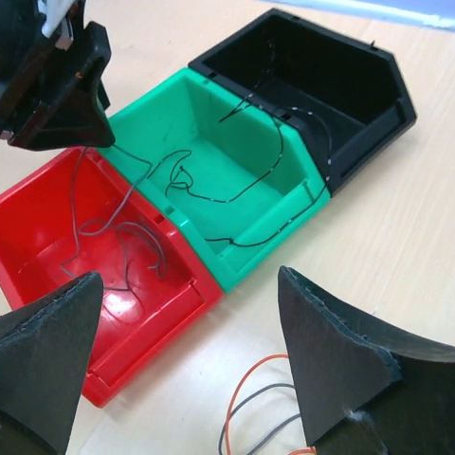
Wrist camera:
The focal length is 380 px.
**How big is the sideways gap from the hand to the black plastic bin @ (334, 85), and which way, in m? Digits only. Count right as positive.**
+0.142

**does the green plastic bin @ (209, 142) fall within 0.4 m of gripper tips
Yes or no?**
Yes.

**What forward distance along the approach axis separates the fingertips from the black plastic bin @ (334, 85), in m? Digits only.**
0.275

